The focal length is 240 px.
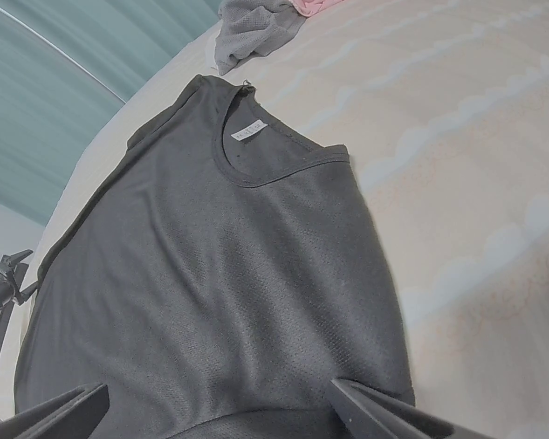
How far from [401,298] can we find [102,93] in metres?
1.864

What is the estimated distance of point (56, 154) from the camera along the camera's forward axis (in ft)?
4.683

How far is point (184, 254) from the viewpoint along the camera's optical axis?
177mm

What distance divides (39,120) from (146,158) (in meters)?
1.803

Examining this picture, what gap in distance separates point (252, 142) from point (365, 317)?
0.168 meters

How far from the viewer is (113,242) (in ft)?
0.851

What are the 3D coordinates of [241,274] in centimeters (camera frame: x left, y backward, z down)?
(1.9, -14.3, 3.3)

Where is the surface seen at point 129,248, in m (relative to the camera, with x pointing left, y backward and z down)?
(0.156, -0.229, 0.028)

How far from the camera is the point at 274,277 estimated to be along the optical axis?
0.132 meters

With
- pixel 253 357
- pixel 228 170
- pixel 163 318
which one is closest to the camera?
pixel 253 357

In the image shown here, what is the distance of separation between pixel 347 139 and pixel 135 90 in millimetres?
1674

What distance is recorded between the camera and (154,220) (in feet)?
0.744

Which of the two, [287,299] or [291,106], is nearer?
[287,299]

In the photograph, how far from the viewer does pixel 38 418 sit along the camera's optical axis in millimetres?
31

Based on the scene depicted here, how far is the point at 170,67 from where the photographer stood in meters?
0.881

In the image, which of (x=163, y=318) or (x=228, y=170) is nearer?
(x=163, y=318)

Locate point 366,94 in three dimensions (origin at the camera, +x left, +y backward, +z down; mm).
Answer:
(-76, -188, -99)

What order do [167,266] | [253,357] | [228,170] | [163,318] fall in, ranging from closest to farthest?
[253,357], [163,318], [167,266], [228,170]

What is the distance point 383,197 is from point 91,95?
1.861m

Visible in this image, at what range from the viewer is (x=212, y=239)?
0.170 m

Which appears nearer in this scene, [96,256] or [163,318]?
[163,318]

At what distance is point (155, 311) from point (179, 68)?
825 mm

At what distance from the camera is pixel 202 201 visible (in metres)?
0.203
